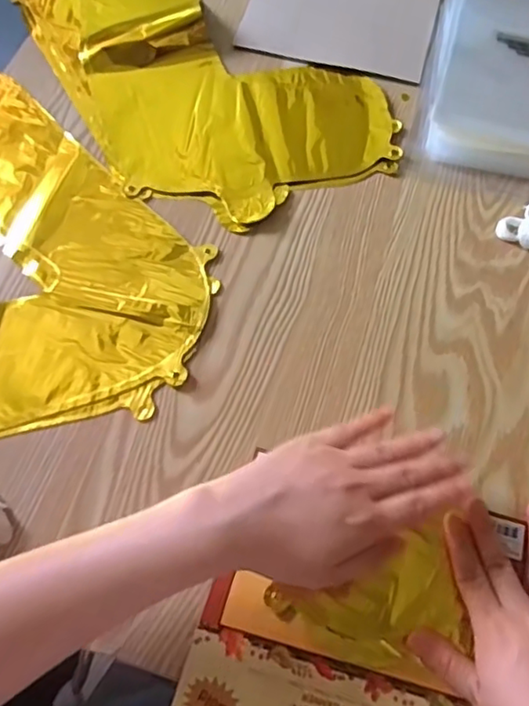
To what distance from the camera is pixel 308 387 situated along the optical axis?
0.456m

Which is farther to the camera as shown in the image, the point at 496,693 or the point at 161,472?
the point at 161,472

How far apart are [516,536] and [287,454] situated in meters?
0.170

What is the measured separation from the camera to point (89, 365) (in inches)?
18.73

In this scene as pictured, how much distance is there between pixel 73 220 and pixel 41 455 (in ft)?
0.647

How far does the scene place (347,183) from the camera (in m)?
0.521

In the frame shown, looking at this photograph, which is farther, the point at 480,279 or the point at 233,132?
the point at 233,132

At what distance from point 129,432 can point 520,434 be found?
282mm

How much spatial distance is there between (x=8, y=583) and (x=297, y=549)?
0.146 m

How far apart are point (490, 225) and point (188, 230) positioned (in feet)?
0.851

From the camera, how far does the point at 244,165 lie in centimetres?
52.7

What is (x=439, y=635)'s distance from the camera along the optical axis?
388 millimetres

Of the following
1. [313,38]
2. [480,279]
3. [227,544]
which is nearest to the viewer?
[227,544]

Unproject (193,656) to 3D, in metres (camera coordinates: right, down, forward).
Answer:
(-0.040, 0.179, 0.394)

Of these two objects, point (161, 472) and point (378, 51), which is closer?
point (161, 472)

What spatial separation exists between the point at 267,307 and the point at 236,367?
55 mm

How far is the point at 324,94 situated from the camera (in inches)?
21.93

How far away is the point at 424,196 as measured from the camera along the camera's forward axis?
1.673ft

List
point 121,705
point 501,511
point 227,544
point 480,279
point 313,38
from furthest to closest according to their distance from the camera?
point 313,38 → point 121,705 → point 480,279 → point 501,511 → point 227,544

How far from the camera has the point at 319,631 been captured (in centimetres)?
39.5

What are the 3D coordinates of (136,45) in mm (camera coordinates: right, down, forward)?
(-126, -307, 584)

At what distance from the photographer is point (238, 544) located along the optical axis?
341 mm

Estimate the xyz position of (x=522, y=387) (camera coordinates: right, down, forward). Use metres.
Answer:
(0.195, 0.025, 0.443)
